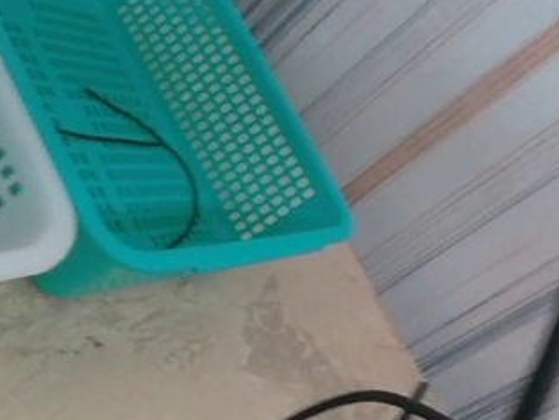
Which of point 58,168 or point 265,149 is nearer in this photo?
point 58,168

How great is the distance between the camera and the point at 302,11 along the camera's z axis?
87.6 cm

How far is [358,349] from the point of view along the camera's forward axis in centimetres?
67.0

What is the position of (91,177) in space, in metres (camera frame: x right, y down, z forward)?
(-0.139, -0.023, 0.552)

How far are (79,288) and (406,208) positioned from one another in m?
0.453

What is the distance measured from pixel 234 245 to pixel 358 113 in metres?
0.431

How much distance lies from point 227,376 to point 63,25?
0.331 m

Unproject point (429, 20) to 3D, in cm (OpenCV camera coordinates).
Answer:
(16.8, -20.9, 78.1)

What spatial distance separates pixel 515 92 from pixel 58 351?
0.523 meters

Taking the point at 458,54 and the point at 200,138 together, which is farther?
the point at 458,54

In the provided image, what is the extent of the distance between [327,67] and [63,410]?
0.556 m

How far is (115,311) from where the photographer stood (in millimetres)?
495

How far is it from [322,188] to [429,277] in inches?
10.47

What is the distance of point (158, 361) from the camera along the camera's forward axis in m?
0.494

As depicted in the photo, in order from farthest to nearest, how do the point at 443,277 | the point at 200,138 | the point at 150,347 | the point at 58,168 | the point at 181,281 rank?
1. the point at 443,277
2. the point at 200,138
3. the point at 181,281
4. the point at 150,347
5. the point at 58,168

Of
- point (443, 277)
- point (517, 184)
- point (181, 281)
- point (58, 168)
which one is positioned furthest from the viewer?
point (443, 277)

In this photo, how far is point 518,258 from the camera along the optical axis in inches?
28.75

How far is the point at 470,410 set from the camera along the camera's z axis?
76.6cm

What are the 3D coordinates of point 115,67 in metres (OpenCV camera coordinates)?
(-0.142, -0.124, 0.653)

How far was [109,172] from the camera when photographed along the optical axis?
0.569 metres

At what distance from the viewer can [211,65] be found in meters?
0.642

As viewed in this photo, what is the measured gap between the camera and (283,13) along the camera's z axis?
2.927 ft

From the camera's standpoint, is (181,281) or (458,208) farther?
(458,208)
